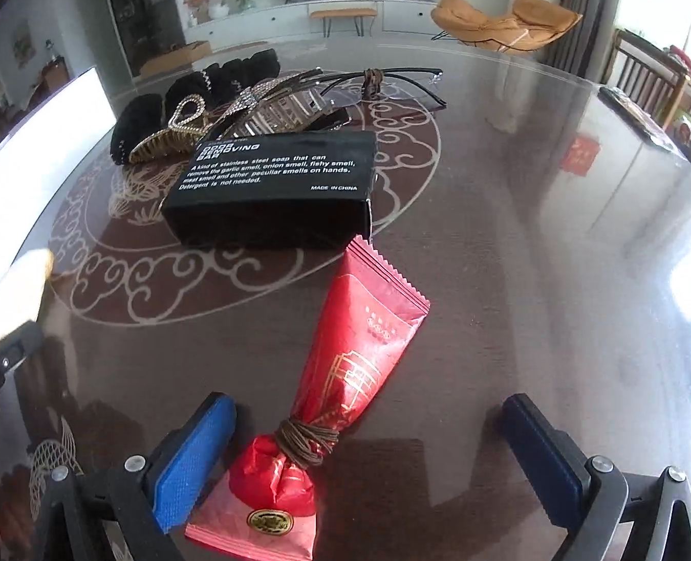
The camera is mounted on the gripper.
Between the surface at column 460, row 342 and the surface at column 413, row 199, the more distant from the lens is the surface at column 413, row 199.
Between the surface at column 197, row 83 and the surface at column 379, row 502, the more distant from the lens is the surface at column 197, row 83.
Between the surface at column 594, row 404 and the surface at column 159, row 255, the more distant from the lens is the surface at column 159, row 255.
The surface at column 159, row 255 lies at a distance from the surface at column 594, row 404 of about 23.7 cm.
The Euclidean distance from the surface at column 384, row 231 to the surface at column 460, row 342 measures 6.7 cm.
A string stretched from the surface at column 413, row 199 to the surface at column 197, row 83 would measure 22.0 cm.
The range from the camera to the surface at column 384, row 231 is 15.8 cm.
